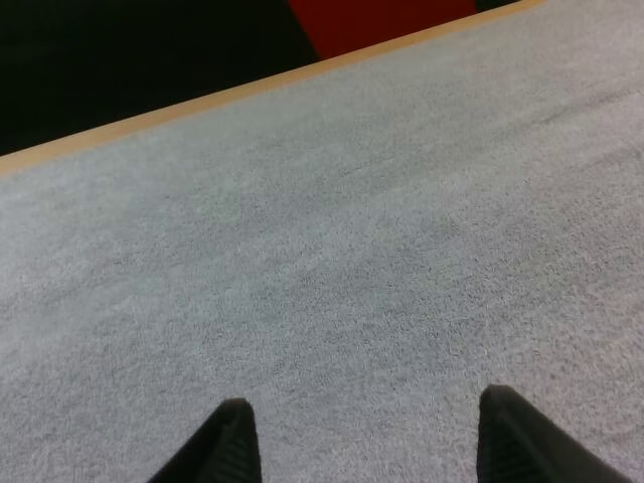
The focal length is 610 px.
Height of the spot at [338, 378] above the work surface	0.0cm
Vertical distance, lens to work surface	32.4cm
